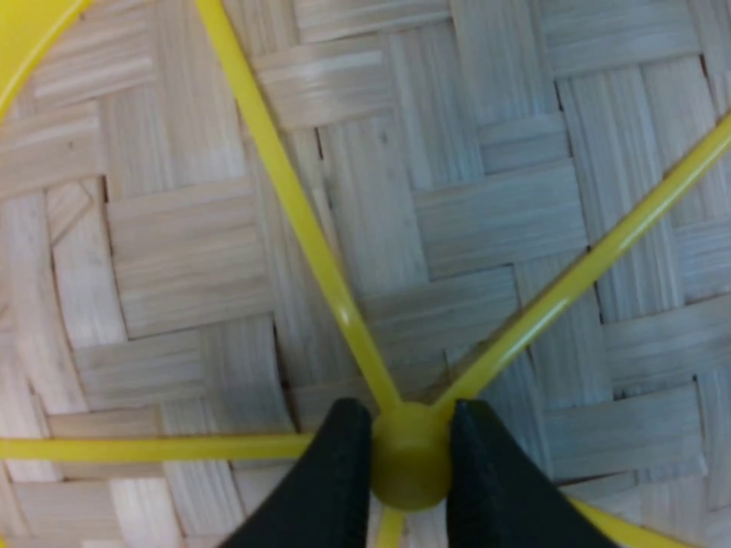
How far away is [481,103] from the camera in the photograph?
11.9cm

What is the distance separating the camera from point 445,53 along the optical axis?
0.12 metres

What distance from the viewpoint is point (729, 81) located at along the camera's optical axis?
0.12m

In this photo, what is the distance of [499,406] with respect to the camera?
0.12 meters

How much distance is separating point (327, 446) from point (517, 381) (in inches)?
1.53

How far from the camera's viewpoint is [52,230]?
12.7 cm

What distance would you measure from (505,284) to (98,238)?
0.07m

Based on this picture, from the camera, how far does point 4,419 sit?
0.433 feet

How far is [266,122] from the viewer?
0.12 metres

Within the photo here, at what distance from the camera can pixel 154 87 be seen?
0.12 m

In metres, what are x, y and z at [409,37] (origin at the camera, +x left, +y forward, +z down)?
(-0.008, 0.118, -0.040)

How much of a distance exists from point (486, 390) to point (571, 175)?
41 mm

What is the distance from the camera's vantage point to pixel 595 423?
11.8 cm

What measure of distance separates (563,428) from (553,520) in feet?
0.14

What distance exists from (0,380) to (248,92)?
7.1 cm

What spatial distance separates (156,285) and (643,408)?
8.8cm

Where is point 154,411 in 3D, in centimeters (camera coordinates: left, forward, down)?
(3.8, 12.6, 2.5)

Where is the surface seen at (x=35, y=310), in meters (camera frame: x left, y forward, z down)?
(0.060, 0.128, 0.007)
